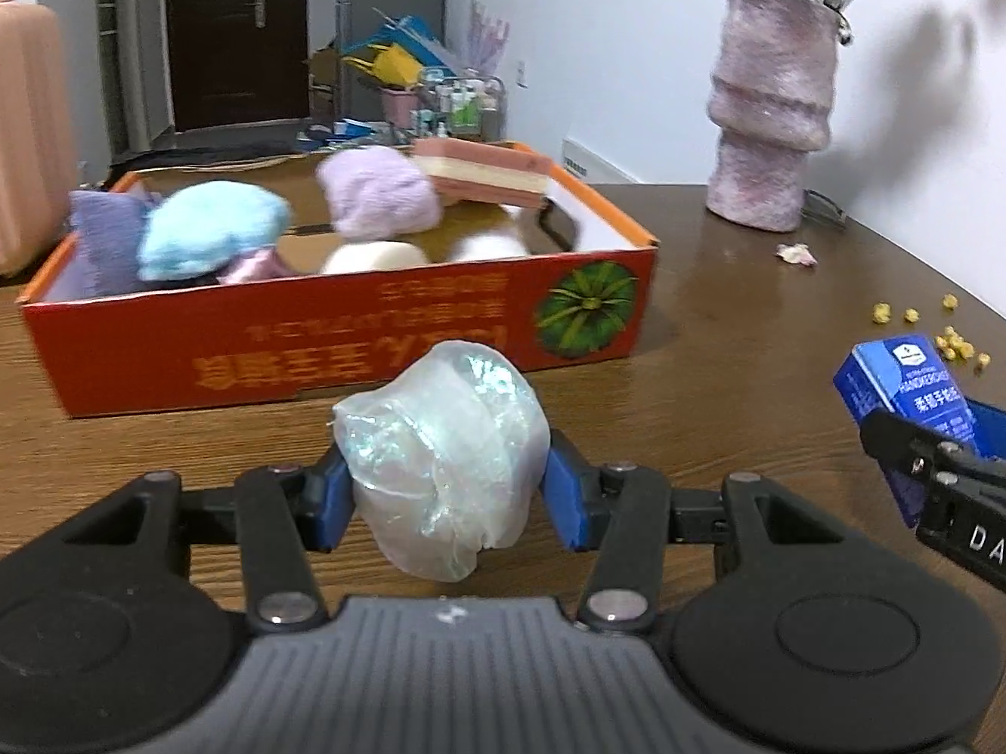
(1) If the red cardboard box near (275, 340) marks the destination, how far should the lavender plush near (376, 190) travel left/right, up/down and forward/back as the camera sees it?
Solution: Left: 4.2 cm; down: 7.4 cm; back: 3.0 cm.
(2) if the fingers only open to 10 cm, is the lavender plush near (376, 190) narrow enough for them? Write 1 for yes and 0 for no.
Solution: 1
